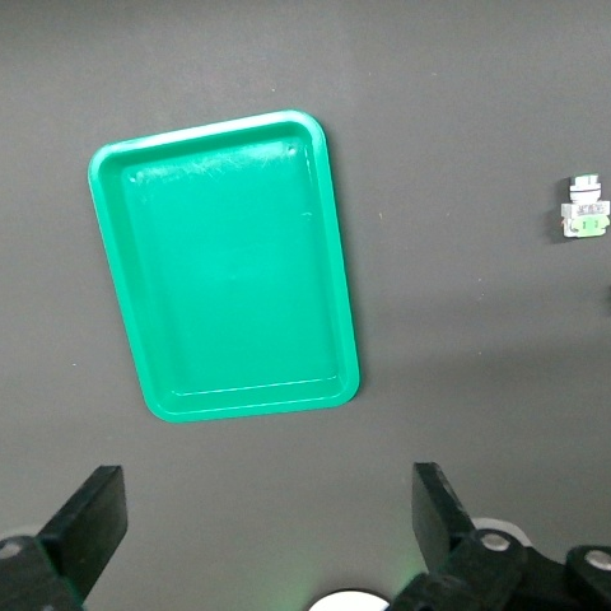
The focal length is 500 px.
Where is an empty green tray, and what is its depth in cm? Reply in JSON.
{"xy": [224, 266], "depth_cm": 58.2}
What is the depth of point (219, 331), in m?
0.603
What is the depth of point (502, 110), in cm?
50.6
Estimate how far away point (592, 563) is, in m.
0.095
